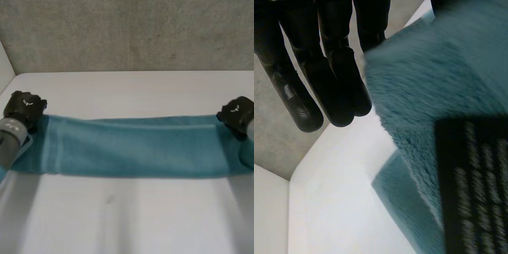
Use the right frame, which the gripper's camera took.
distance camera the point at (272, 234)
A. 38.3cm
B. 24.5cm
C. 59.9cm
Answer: A. 38.3cm
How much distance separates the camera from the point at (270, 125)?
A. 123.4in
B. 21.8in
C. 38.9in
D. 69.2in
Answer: B. 21.8in
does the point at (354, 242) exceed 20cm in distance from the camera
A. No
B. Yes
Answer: B. Yes
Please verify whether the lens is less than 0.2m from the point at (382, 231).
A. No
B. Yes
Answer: A. No
